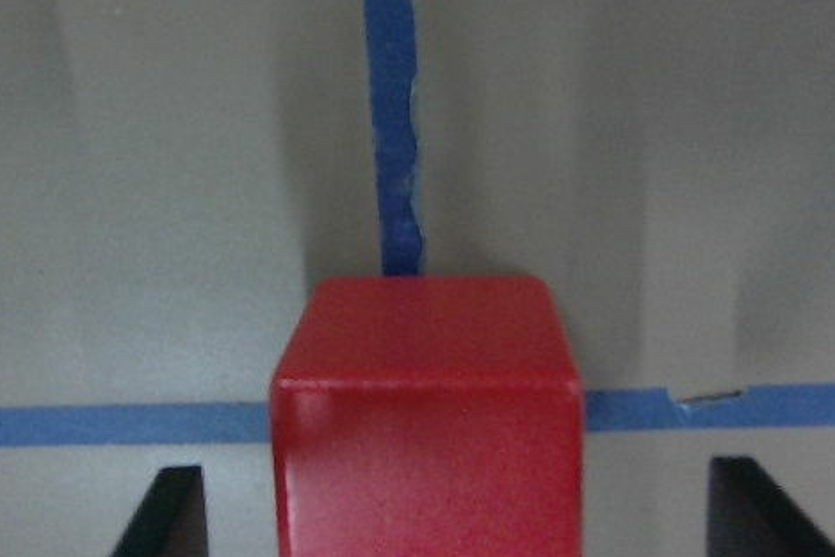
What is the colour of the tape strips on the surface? Blue
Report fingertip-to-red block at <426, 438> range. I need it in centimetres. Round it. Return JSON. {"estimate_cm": 4}
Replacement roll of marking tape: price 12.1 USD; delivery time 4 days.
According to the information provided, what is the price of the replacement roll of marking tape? The price of the replacement roll of marking tape is 12.1 USD.
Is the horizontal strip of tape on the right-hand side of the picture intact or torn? The strip of tape is torn on the right-hand side.
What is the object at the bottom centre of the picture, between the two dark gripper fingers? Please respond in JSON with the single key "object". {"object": "block"}
